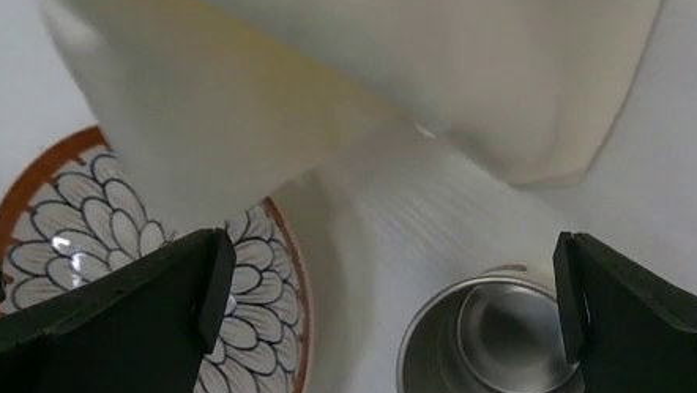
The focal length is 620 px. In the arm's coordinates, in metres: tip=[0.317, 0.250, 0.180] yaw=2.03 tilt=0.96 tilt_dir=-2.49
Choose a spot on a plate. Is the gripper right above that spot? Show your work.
Plate: pixel (73, 221)
Spot straight below the gripper: (488, 226)
Error right in the image ≈ -0.236 m
Error up in the image ≈ -0.001 m
Image right, in the arm's axes = (cos(yaw), sin(yaw)) = (cos(2.03), sin(2.03)) = (-0.443, 0.896)
Image up, in the arm's axes = (-sin(yaw), cos(yaw)) = (-0.896, -0.443)
Move = error right × image right + error up × image up = -0.236 × (-0.443, 0.896) + (-0.001) × (-0.896, -0.443) = (0.105, -0.211) m
New position = tip + move = (0.317, 0.250) + (0.105, -0.211) = (0.422, 0.039) m
Length of the move = √(0.105² + (-0.211)²) = 0.236 m
Lined up (within 0.02 m)? 0.236 ≥ 0.02, so no
